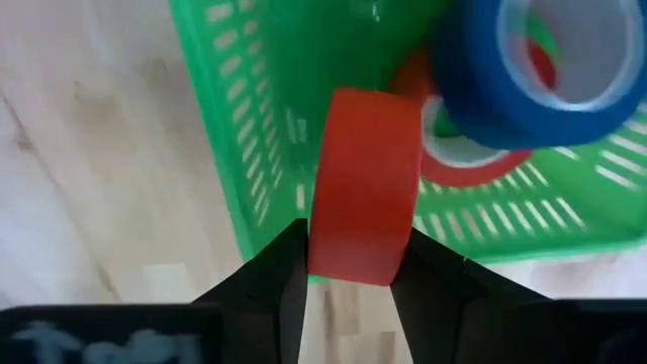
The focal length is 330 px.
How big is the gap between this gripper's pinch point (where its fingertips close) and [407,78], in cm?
6.5

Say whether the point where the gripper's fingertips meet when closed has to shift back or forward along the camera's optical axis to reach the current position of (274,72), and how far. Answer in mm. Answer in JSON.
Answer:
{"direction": "forward", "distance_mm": 23}

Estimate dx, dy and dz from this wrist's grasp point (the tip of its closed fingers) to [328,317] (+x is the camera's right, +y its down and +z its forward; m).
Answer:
(-0.006, 0.078, 0.123)

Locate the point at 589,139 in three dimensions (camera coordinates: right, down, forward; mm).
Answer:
(84, -13, 103)

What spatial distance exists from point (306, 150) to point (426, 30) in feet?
0.228

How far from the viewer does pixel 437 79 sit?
0.118m

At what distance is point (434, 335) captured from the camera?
0.233 ft

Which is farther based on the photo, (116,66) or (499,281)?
(116,66)

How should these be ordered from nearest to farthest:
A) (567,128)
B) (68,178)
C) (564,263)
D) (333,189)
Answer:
(333,189)
(567,128)
(68,178)
(564,263)

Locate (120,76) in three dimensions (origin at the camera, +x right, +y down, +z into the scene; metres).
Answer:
(-0.082, -0.043, 0.133)

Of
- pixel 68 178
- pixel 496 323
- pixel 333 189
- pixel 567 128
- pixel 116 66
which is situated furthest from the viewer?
pixel 68 178

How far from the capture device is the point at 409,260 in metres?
0.082

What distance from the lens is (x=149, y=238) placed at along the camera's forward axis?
180 mm

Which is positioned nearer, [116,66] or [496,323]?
[496,323]

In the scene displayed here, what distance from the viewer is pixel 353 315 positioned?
0.234 m

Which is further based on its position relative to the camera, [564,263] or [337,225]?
[564,263]

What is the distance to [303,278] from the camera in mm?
89

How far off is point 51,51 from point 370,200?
13.7 cm

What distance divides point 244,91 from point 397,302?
0.264ft

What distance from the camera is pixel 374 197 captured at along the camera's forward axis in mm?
81

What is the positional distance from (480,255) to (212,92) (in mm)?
115

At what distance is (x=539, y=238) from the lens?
0.441 feet

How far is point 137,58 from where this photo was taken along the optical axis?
0.130 meters

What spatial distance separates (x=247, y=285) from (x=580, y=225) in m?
0.141

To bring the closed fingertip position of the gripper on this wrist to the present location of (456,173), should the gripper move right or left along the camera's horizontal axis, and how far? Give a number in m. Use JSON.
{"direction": "right", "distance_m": 0.046}

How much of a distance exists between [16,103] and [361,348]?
10.19 inches

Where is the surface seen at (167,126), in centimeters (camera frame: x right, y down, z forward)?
(-6.9, -2.4, 14.6)
